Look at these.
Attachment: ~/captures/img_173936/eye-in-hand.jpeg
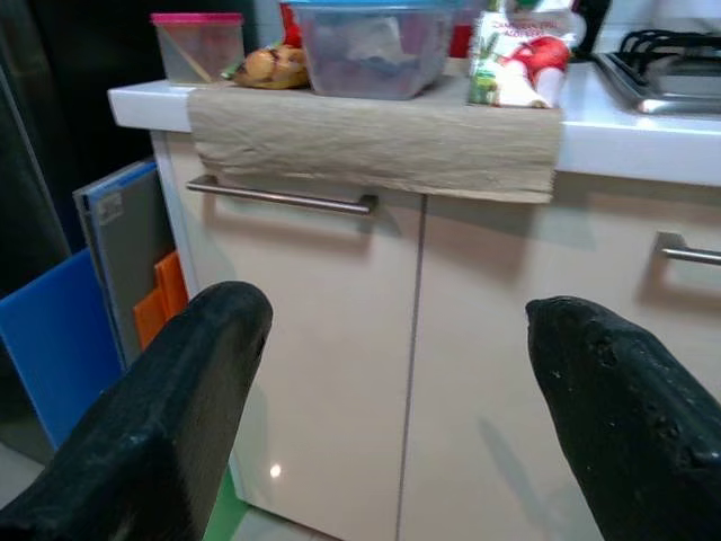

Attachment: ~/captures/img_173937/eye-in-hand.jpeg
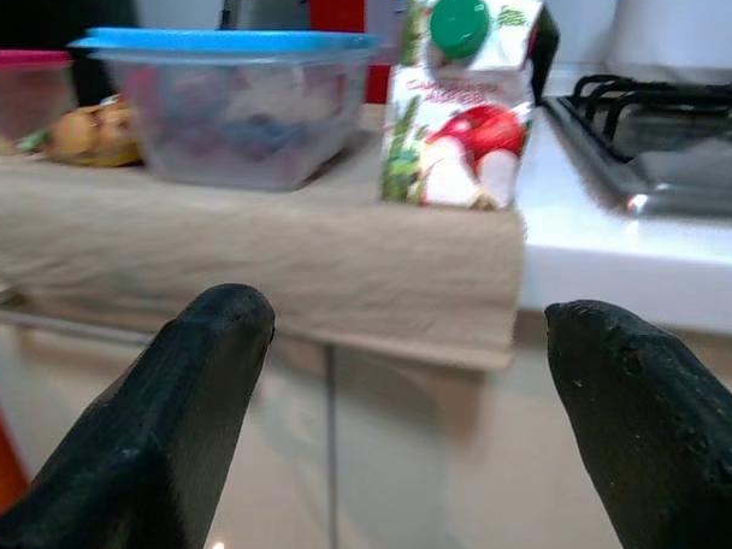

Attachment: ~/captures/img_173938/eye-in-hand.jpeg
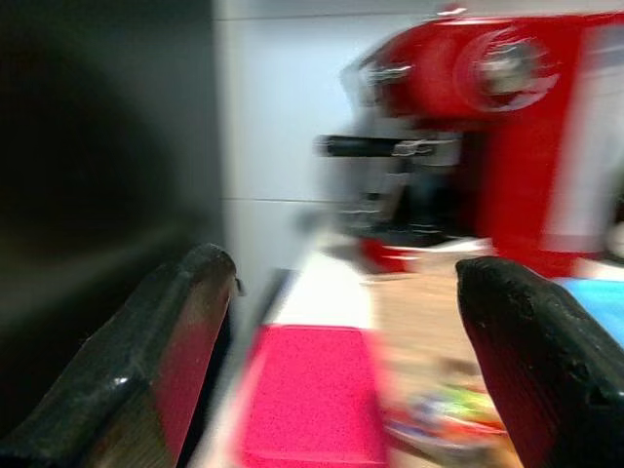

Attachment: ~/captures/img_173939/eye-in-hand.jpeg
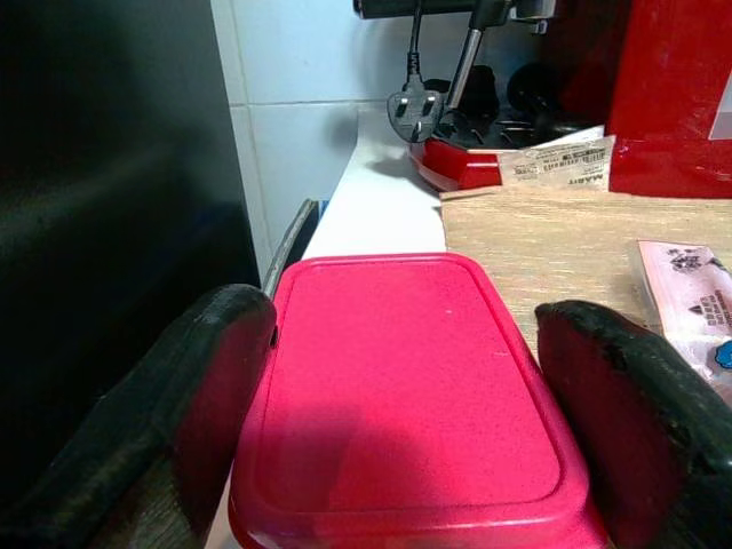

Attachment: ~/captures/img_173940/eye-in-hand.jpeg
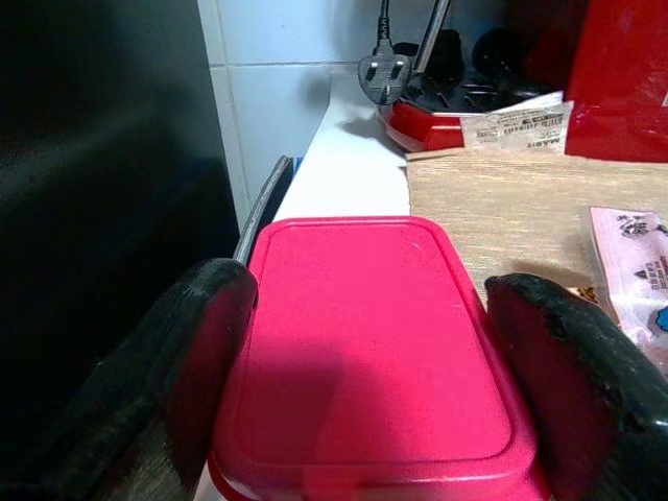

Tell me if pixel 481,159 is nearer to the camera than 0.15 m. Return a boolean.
false
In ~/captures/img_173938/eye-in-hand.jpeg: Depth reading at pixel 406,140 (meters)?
0.439
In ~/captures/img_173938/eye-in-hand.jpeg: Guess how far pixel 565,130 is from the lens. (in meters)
0.355
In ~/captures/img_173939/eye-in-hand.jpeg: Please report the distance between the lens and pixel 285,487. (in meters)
0.074
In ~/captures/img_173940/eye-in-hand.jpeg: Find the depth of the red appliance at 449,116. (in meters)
0.318
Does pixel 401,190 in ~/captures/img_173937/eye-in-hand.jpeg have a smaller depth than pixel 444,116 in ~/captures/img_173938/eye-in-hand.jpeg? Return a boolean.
true
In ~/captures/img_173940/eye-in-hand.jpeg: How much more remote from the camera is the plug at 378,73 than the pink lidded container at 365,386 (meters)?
0.265
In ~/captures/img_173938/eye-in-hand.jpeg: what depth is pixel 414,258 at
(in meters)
0.405
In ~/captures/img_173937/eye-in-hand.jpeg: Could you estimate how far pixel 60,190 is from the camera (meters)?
0.290
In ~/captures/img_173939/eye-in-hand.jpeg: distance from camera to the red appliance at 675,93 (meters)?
0.280
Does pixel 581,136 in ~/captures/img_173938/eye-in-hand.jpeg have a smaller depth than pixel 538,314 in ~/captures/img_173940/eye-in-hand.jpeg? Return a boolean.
false
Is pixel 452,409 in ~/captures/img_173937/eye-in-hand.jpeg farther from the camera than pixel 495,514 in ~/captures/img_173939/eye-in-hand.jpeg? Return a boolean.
true
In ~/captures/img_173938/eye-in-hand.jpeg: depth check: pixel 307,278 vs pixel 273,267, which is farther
pixel 273,267
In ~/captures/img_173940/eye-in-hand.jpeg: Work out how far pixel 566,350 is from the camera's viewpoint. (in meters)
0.067
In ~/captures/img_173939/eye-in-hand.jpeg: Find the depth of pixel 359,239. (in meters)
0.298
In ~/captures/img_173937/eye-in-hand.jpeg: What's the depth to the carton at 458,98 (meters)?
0.247
